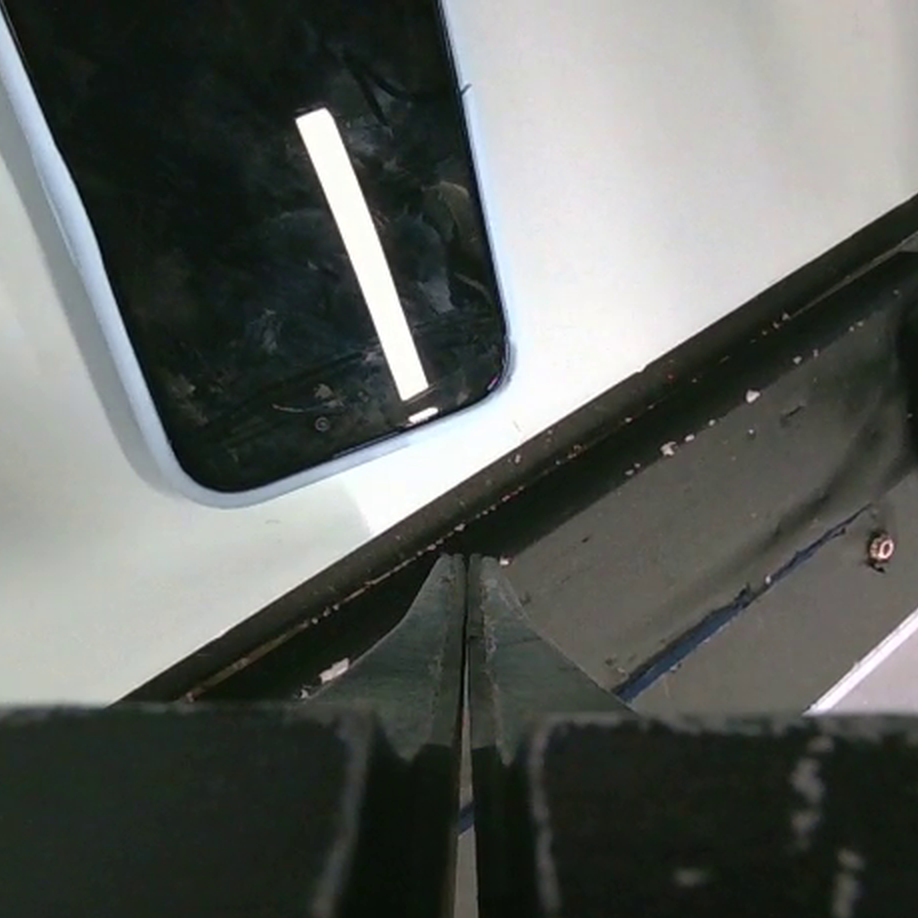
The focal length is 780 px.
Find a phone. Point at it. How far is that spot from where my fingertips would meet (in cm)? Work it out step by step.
Where the fingertips would meet: at (467, 579), depth ≈ 14.9 cm
Phone: at (255, 165), depth ≈ 13.2 cm
Forward = object depth - fingertip depth = 13.2 - 14.9 = -1.7 cm
Right of the fingertips ≈ -3.6 cm
Down from the fingertips ≈ -7.2 cm
Straight-line distance = √(forward² + right² + down²) = √((-1.7)² + (-3.6)² + (-7.2)²) = 8.2 cm
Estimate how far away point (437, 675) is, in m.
0.091
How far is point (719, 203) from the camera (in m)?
0.201
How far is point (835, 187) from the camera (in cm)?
22.0
